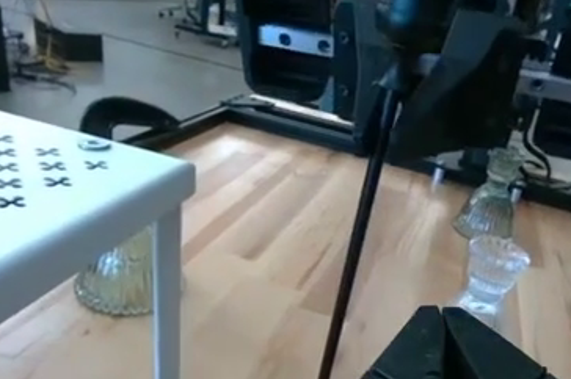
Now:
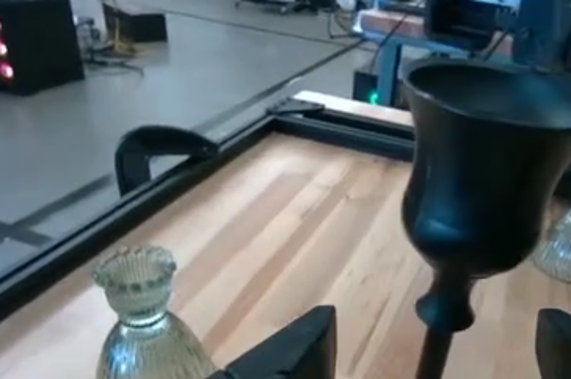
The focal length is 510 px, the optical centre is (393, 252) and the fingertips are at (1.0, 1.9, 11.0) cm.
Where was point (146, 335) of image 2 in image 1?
[133, 252]
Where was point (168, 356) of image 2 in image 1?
[148, 267]
